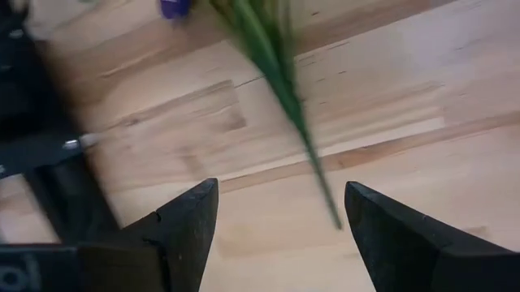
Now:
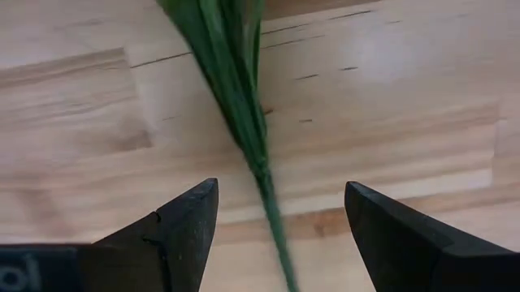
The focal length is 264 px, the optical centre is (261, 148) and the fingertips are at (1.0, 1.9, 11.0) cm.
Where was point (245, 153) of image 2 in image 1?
[295, 123]
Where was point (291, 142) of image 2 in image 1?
[317, 115]
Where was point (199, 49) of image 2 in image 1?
[267, 73]
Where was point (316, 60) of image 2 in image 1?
[324, 70]
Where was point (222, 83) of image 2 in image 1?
[279, 88]
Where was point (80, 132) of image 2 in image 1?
[211, 123]
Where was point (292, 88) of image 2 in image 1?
[313, 86]
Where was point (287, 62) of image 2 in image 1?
[310, 73]
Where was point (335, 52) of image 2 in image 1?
[333, 65]
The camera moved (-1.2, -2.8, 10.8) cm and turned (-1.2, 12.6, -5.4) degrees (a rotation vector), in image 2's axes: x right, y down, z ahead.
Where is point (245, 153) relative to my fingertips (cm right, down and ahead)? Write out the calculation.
Match in image 1: (295, 123)
Lens distortion: small
Corrected for the turn = (295, 123) rotated by (1.2, -12.6, 5.4) degrees = (239, 118)
Parallax in y = 118 - 153 = -35 px
Pixels from centre = 118 - 148 = -30 px
Depth = (focal length * move down - pixels from centre * move ahead) / parallax = (264 * (-2.8) - (-30) * 10.8) / (-35) = (-739.2 - (-324)) / (-35) = -415.2 / (-35) = 11.9 cm
Right of the camera = (x - centre x) * depth / focal length = (245 - 261) * 11.9 / 264 = -0.7 cm
Down from the camera = (y - centre y) * depth / focal length = (153 - 148) * 11.9 / 264 = 0.2 cm
Offset = (right, down, depth) - fingertips = (-0.7, 0.2, 11.9) - (1.0, 1.9, 11.0) = (-1.7, -1.7, 0.9) cm
Between the fingers? maybe
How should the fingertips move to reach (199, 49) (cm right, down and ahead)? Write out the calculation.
Match in image 1: (267, 73)
Lens distortion: small
Corrected for the turn = (267, 73) rotated by (1.2, -12.6, 5.4) degrees = (216, 64)
Parallax in x = 216 - 199 = 17 px
Pixels from centre = 216 - 261 = -45 px
Depth = (focal length * move right - pixels from centre * move ahead) / parallax = (264 * (-1.2) - (-45) * 10.8) / 17 = (-316.8 - (-486)) / 17 = 169.2 / 17 = 10.0 cm
Right of the camera = (x - centre x) * depth / focal length = (199 - 261) * 10.0 / 264 = -2.3 cm
Down from the camera = (y - centre y) * depth / focal length = (49 - 148) * 10.0 / 264 = -3.8 cm
Offset = (right, down, depth) - fingertips = (-2.3, -3.8, 10.0) - (1.0, 1.9, 11.0) = (-3.3, -5.7, -1.0) cm
Between the fingers? no
